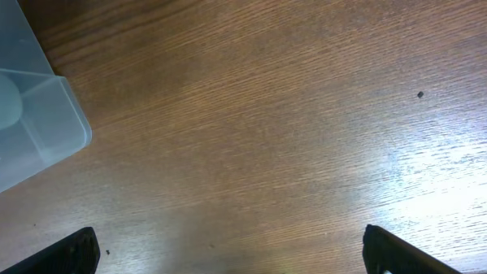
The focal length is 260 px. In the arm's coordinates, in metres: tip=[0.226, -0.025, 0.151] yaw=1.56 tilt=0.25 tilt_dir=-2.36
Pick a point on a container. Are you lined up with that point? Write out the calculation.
Container: pixel (28, 129)
Where the gripper would land: (256, 140)
Gap right in the image ~ -0.252 m
Gap up in the image ~ 0.000 m
Image right, in the arm's axes = (cos(yaw), sin(yaw)) = (cos(1.56), sin(1.56)) = (0.011, 1.000)
Image up, in the arm's axes = (-sin(yaw), cos(yaw)) = (-1.000, 0.011)
Move = gap right * image right + gap up * image up = -0.252 * (0.011, 1.000) + 0.000 * (-1.000, 0.011) = (-0.003, -0.252) m
Goal = tip + move = (0.226, -0.025) + (-0.003, -0.252) = (0.223, -0.277) m
Length of the move = sqrt((-0.003)**2 + (-0.252)**2) = 0.252 m
Lined up (within 0.02 m)? 0.252 >= 0.02, so no
